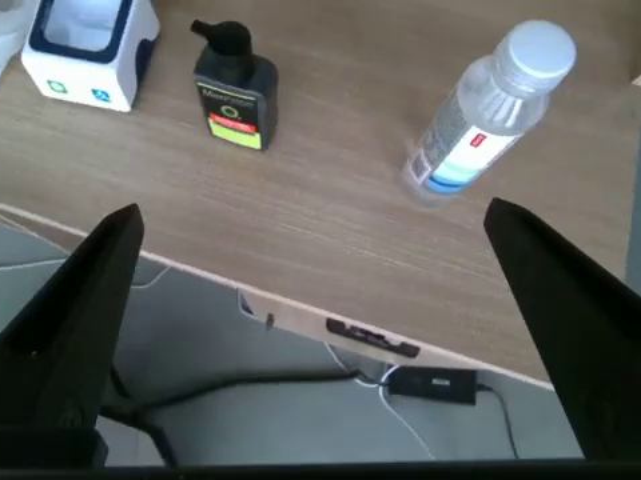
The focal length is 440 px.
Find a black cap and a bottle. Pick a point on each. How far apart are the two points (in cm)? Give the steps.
Black cap: at (227, 35), depth ≈ 32.0 cm
Bottle: at (235, 75), depth ≈ 33.9 cm
Offset in the image plane ≈ 2.3 cm
Depth offset = 33.9 − 32.0 = 1.9 cm
Straight-line distance = √(offset in the image plane² + depth offset²) = √(2.3² + 1.9²) = 3.0 cm
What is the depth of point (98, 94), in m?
0.411
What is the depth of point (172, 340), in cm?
100.7
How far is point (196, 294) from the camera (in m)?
1.029
